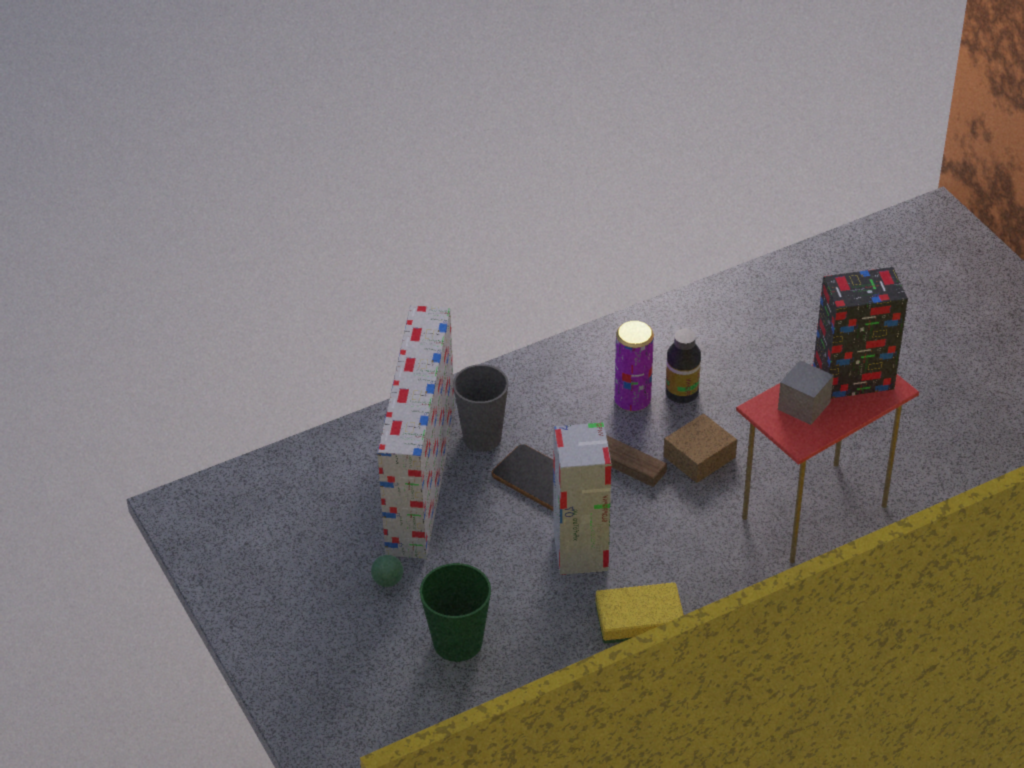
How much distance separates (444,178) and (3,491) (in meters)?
1.249

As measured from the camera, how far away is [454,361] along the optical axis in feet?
15.058

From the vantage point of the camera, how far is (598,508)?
115.47 inches

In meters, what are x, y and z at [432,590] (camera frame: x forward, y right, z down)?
(2.901, -0.102, 0.265)

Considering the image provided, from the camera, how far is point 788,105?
203.98 inches

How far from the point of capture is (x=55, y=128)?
5.154m

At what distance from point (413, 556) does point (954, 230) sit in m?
1.055

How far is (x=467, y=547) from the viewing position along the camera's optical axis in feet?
10.023

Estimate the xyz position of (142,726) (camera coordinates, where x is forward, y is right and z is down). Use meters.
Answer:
(3.943, -0.644, 0.597)

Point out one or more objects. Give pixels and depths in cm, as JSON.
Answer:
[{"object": "sponge", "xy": [636, 610], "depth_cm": 293.6}, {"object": "block", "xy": [635, 462], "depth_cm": 313.7}]

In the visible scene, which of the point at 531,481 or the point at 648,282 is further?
the point at 648,282

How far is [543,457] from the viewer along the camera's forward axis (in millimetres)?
3162

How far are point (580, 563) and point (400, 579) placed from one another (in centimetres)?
24.0

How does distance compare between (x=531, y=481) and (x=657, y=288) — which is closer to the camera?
(x=531, y=481)

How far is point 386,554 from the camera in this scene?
3.044 m

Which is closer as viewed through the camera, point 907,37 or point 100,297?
point 100,297

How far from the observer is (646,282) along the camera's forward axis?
475.4cm

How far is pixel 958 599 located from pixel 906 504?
410 millimetres
